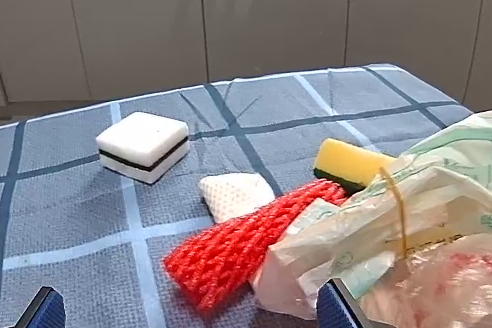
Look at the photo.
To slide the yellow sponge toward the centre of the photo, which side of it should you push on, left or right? Right.
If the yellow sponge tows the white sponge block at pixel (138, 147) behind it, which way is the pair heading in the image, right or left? Right.
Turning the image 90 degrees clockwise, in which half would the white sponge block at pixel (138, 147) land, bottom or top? Top.
